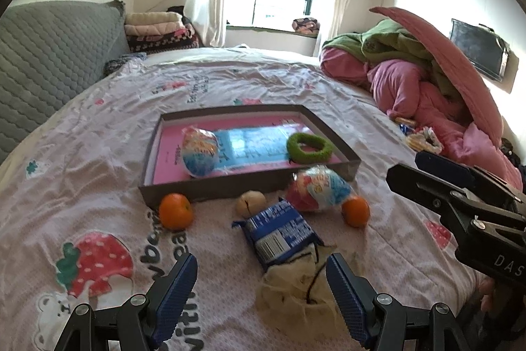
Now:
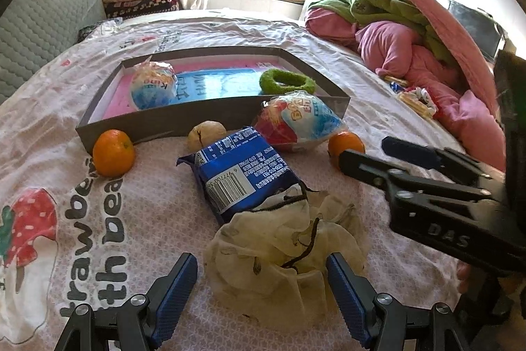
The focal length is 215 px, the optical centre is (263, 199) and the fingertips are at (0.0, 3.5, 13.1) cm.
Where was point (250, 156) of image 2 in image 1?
[285, 223]
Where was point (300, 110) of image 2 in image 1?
[321, 185]
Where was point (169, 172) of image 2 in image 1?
[223, 230]
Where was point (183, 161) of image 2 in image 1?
[237, 224]
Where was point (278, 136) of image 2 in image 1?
[304, 203]
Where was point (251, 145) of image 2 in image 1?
[287, 215]
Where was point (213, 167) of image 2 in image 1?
[261, 231]
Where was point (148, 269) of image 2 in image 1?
[213, 301]
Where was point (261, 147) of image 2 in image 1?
[294, 216]
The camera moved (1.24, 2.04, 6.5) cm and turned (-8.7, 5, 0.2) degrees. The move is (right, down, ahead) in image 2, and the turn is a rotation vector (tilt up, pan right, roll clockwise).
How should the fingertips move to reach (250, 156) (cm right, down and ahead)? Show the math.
Match in image 1: (285, 223)
Lens distortion: small
Corrected for the turn = (285, 223) rotated by (8.7, -5, -0.2) degrees = (266, 190)
Parallax in y = 190 - 156 = 34 px
Pixels from centre = 190 - 199 = -9 px
Depth = (focal length * move down - pixels from centre * move ahead) / parallax = (215 * 2.04 - (-9) * 6.5) / 34 = (438.6 - (-58.5)) / 34 = 497.1 / 34 = 14.6 cm
Right of the camera = (x - centre x) * depth / focal length = (250 - 263) * 14.6 / 215 = -0.9 cm
Down from the camera = (y - centre y) * depth / focal length = (156 - 199) * 14.6 / 215 = -2.9 cm
Offset = (right, down, depth) - fingertips = (-0.9, -2.9, 14.6) - (0.0, 3.5, 13.1) = (-0.9, -6.4, 1.5) cm
Between the fingers? no
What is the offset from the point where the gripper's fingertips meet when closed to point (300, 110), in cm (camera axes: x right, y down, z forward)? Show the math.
Match in image 1: (321, 185)
Lens distortion: too large to triangulate
Depth: about 15.6 cm
Right of the camera: about 2.8 cm
Down from the camera: about -7.0 cm
Offset = (right, down, depth) - fingertips = (2.8, -7.0, 15.6) - (0.0, 3.5, 13.1) = (2.8, -10.5, 2.5) cm
Between the fingers? no
